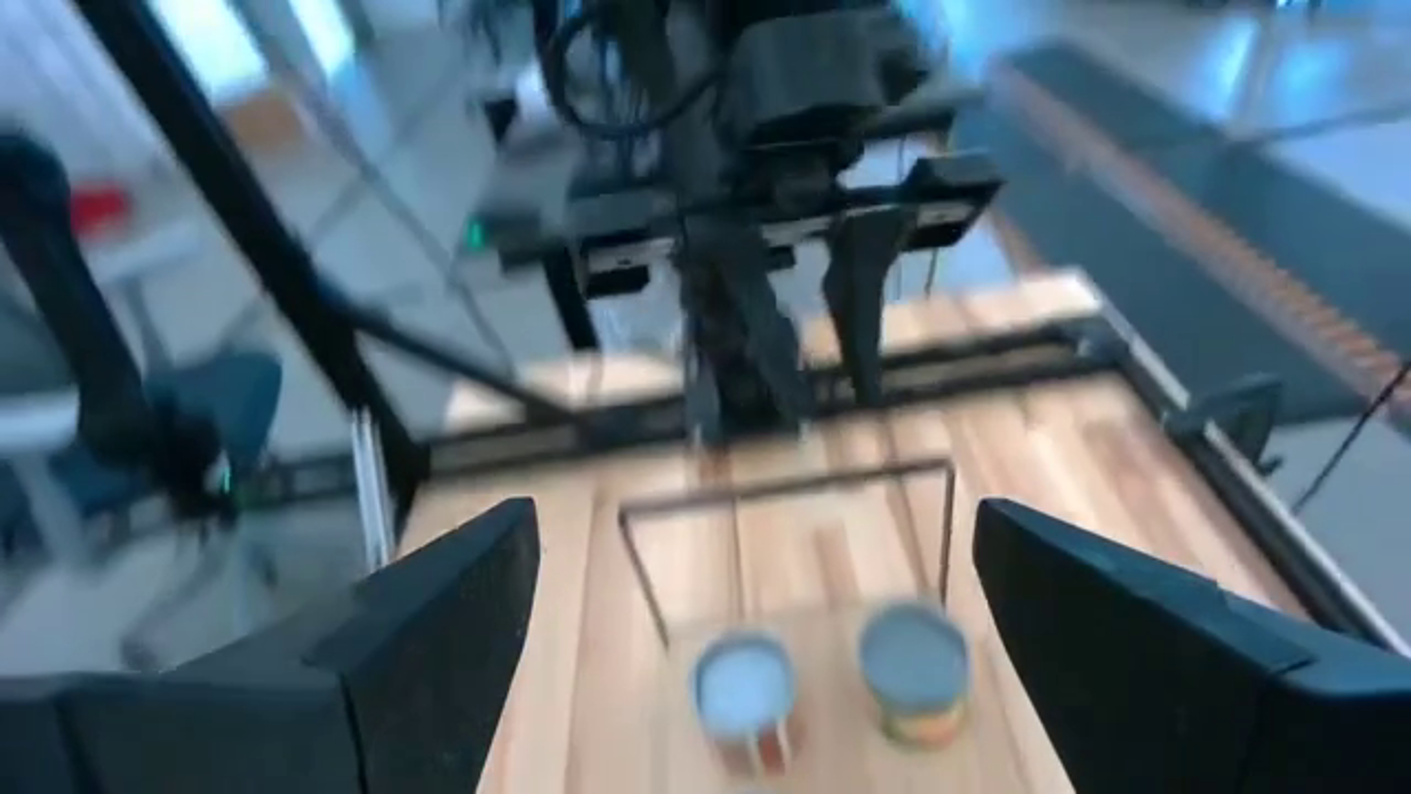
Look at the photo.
Edge to edge, the can at (x=913, y=658) spans 6.0 centimeters.
Along its longest axis, the can at (x=913, y=658) measures 8.9 centimeters.
